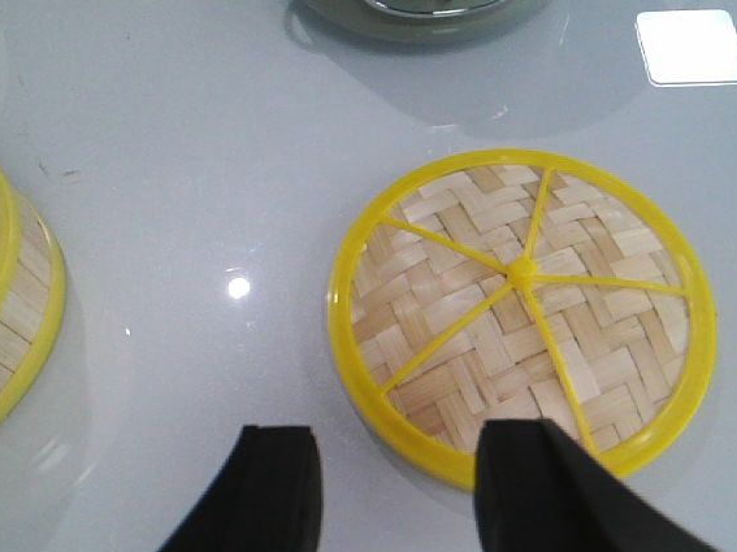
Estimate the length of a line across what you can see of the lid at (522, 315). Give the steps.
True size ~ 22.0 cm
Edge pixels: (329, 331), (711, 300)
Apparent size = sqrt((711 - 329)**2 + (331 - 300)**2) = 383 px
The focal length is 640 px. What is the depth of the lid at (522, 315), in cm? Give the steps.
Depth = focal length * true size / apparent size = 640 * 22.0 / 383 = 36.8 cm
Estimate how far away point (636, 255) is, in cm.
37.5
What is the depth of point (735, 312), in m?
0.387
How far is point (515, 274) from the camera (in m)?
0.354
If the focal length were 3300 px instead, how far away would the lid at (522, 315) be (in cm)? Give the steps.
Depth = focal length * true size / apparent size = 3300 * 22.0 / 383 = 189.6 cm
